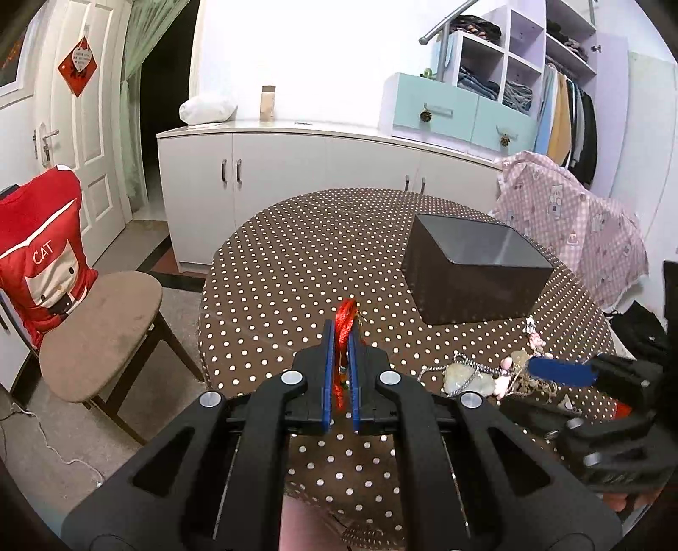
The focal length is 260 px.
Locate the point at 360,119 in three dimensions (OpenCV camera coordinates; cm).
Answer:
(10.5, -76.4, 125.6)

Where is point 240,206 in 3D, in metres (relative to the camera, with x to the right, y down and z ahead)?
(-0.433, -0.240, 1.053)

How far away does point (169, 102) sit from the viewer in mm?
1440

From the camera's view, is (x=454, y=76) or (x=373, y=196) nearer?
(x=373, y=196)

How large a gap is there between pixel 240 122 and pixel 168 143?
38.1 centimetres

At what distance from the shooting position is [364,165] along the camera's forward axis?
0.966m

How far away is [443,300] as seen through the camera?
0.202m

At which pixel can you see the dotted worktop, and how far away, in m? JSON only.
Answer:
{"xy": [296, 254], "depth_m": 0.288}

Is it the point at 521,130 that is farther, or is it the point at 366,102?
the point at 366,102

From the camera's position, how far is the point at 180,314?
3.399 feet

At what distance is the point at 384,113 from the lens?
1113mm

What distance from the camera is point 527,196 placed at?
2.835 ft

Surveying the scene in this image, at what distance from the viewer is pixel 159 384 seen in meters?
0.716

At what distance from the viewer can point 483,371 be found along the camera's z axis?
176 millimetres

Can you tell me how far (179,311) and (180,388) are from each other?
0.432 metres

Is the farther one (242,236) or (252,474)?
(242,236)

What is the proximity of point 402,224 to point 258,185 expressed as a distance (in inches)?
31.28

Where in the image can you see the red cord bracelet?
(344, 321)

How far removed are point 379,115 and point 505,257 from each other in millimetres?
1290
